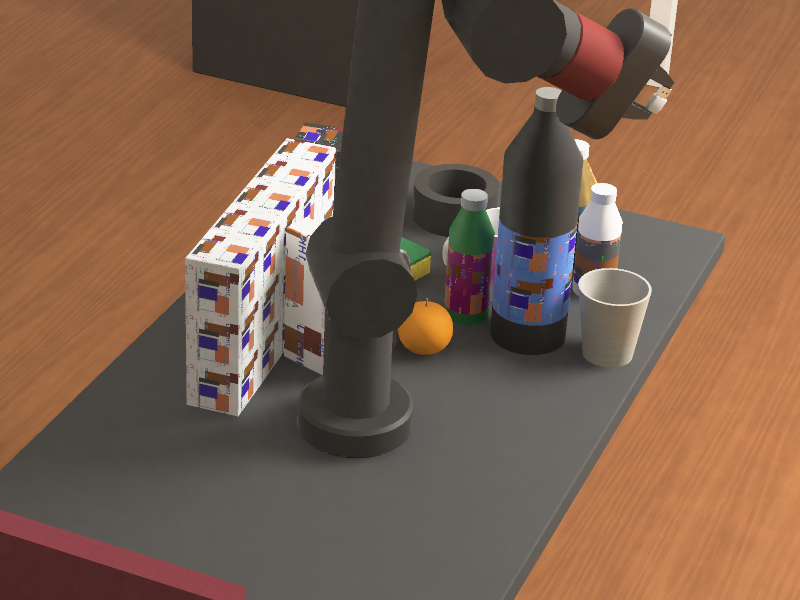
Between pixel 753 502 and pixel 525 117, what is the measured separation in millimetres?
1340

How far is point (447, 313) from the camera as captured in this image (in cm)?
234.7

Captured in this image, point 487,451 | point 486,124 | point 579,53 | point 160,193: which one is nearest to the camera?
point 579,53

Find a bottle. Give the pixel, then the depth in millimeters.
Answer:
[598,234], 2434 millimeters

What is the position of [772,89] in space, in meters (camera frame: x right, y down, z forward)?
(0.805, -0.455, 4.464)

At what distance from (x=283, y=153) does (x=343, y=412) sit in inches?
13.76

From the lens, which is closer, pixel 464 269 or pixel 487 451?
pixel 487 451

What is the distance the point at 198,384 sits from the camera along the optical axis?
2233mm

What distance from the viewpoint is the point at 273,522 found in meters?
2.082

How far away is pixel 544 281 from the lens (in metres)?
2.320

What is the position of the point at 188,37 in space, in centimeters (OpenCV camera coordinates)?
(-46.7, -58.0, 456.1)

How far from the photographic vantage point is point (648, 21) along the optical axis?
80.00 inches

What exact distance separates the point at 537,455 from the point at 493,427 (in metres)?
0.067

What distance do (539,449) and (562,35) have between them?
1.611 ft

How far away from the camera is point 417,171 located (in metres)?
2.744

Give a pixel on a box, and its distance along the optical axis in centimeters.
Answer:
(249, 277), 218.0 centimeters

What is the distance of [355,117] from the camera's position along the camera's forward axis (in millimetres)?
2016

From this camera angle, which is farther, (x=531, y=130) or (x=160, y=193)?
(x=160, y=193)

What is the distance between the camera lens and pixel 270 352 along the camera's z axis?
7.557 ft
